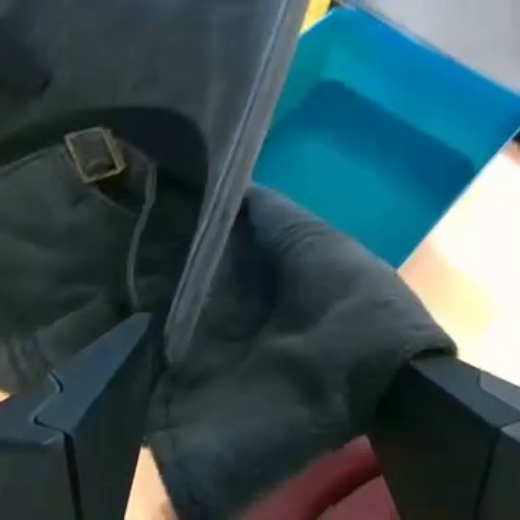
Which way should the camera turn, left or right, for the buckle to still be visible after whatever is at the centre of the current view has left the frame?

left

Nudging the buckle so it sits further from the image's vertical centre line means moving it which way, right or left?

left

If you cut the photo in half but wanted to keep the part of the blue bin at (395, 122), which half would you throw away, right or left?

left

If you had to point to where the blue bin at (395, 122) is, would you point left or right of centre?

right

